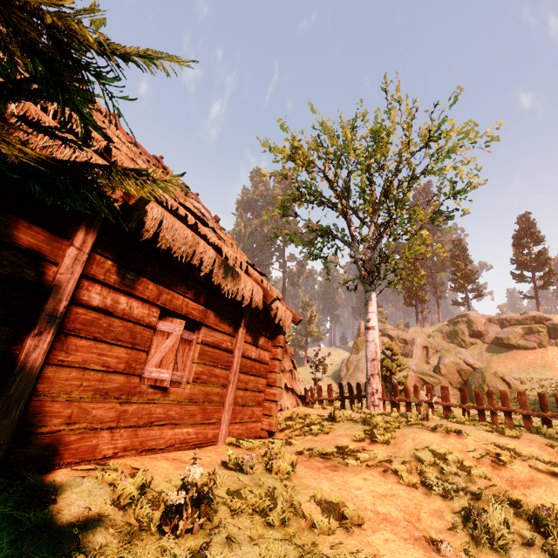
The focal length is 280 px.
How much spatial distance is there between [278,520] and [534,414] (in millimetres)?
10397

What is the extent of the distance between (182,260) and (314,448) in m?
4.93

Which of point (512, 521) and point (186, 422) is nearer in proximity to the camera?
point (512, 521)

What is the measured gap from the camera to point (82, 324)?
3564 mm

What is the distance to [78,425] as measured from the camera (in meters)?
3.46

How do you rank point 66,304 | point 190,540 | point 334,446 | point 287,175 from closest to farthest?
point 190,540 < point 66,304 < point 334,446 < point 287,175

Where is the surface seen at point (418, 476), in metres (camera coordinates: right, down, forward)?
(2.42, 3.42, 4.83)

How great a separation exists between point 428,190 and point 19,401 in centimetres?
8396

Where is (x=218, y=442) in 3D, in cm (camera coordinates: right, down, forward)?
(-127, 341, 583)

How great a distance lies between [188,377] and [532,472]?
6399 millimetres

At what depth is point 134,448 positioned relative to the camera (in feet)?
13.6

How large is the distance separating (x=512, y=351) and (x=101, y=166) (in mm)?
43418

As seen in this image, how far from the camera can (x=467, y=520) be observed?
12.8 feet

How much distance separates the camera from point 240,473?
4.01 m

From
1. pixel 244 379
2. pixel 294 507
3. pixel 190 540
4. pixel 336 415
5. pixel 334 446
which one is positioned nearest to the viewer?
pixel 190 540

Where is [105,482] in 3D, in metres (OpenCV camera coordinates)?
(-1.90, 2.22, 3.04)

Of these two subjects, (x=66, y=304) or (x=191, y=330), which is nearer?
(x=66, y=304)

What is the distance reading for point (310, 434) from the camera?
7.32 meters

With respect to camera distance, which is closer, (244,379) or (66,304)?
(66,304)

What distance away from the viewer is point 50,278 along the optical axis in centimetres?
327

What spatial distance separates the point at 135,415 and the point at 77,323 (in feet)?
5.46

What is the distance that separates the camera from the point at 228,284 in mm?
5848

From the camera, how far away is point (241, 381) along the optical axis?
6.75m
